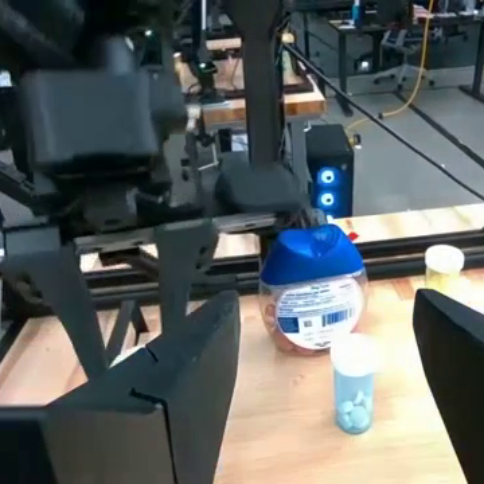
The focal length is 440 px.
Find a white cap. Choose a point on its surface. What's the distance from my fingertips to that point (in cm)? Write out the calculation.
Where the fingertips would meet: pixel (337, 312), depth ~ 10.9 cm
White cap: pixel (442, 256), depth ~ 31.1 cm
Forward = object depth - fingertip depth = 31.1 - 10.9 = 20.2 cm
Right of the fingertips ~ 9.5 cm
Down from the fingertips ~ -0.6 cm
Straight-line distance = sqrt(forward**2 + right**2 + down**2) = sqrt(20.2**2 + 9.5**2 + (-0.6)**2) = 22.3 cm
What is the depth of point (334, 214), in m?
2.157
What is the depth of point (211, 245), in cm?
21.0
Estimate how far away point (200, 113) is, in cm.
146.8
